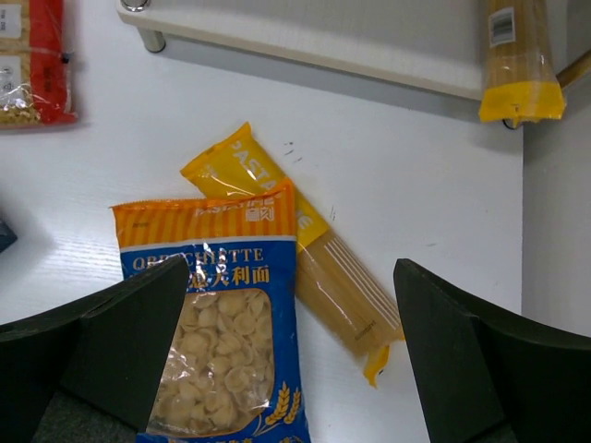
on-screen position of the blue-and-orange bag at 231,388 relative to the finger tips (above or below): below
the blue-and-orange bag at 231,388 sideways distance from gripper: 5.9cm to the left
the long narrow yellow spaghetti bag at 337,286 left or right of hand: right
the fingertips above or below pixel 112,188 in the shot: below
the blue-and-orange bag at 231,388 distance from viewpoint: 32.3cm
